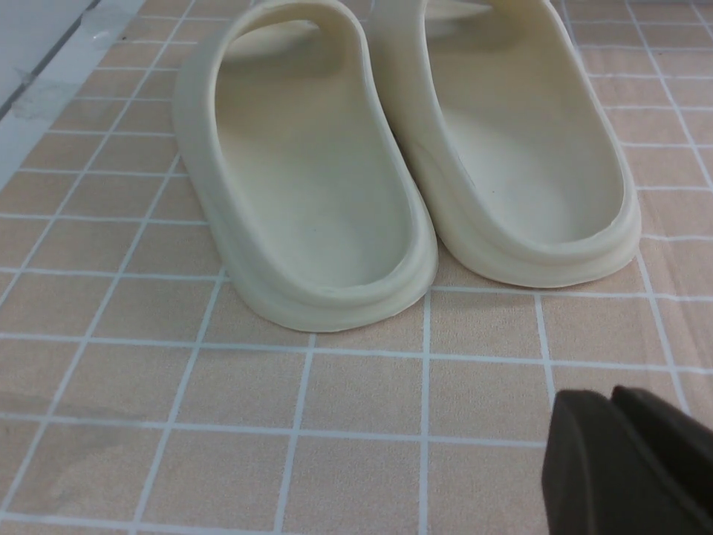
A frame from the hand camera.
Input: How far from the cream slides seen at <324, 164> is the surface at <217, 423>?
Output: 145 millimeters.
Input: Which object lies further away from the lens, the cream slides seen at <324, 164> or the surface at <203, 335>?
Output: The cream slides seen at <324, 164>.
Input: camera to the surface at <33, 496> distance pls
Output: 233 millimeters.
